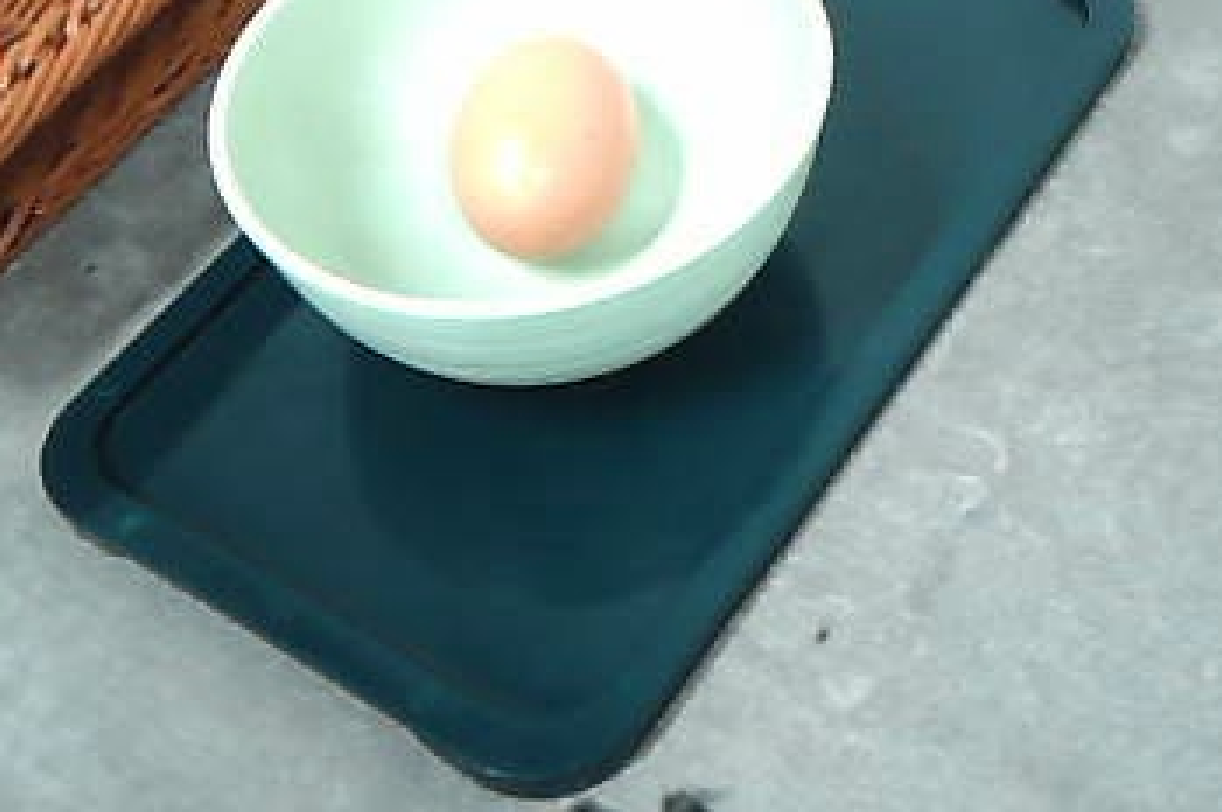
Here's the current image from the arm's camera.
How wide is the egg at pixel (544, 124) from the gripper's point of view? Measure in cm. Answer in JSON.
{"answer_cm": 4.3}
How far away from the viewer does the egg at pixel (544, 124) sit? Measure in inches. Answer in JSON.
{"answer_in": 14.4}
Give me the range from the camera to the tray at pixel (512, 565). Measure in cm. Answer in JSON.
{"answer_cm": 34.1}
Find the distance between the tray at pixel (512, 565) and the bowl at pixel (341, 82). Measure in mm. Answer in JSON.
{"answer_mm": 123}
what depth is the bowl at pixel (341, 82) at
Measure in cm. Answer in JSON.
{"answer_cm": 37.1}
